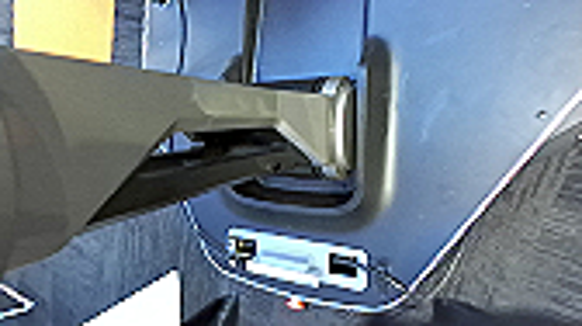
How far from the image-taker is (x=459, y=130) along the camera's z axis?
349 mm

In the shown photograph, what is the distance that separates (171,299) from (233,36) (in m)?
0.810

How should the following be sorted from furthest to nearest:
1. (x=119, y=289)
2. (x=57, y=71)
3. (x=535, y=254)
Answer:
(x=119, y=289) → (x=535, y=254) → (x=57, y=71)

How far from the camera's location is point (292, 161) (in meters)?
0.298

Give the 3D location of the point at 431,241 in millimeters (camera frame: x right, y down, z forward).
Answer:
(181, 92, 369)

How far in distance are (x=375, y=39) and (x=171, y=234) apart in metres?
0.866

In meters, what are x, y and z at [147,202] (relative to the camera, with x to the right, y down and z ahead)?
(-0.074, 0.020, 0.164)

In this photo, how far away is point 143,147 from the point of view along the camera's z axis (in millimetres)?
145

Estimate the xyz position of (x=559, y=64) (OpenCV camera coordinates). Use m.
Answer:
(0.282, -0.104, 0.307)

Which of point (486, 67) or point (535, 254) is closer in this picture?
point (486, 67)

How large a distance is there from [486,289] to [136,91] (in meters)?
0.707

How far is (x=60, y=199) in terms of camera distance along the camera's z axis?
0.368ft

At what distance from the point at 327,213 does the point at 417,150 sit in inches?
5.43

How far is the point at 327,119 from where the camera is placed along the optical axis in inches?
12.84

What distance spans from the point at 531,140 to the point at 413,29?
18.0 cm

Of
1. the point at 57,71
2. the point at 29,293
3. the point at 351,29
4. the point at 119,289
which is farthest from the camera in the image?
the point at 29,293

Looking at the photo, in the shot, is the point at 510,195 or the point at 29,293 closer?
the point at 510,195

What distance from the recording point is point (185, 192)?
18.9cm

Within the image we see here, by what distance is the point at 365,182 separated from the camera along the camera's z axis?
1.285 feet

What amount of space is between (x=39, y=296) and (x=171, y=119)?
184.2 cm

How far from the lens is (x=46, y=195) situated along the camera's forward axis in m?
0.108

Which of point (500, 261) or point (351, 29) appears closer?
point (351, 29)

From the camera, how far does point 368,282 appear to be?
404mm
